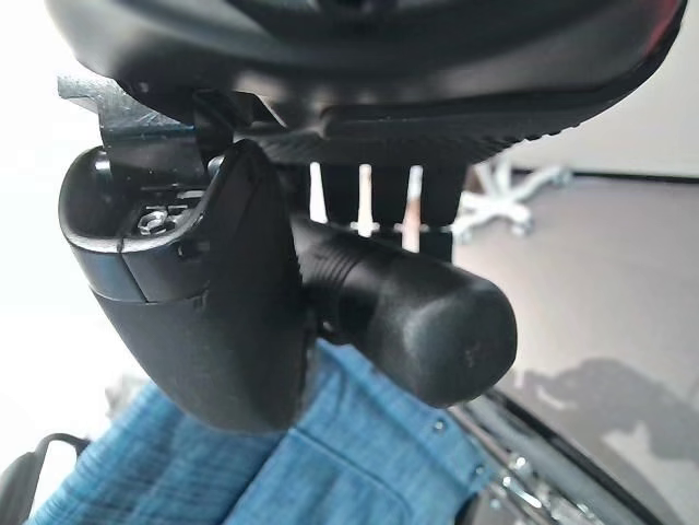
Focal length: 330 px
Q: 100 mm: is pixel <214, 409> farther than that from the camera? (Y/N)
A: N
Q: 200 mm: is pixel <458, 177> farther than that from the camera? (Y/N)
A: N
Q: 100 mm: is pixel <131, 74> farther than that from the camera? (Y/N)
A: N
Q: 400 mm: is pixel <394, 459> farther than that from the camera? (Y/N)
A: N
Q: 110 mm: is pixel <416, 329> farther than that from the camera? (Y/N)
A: N
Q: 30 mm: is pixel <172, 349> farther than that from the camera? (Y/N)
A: Y
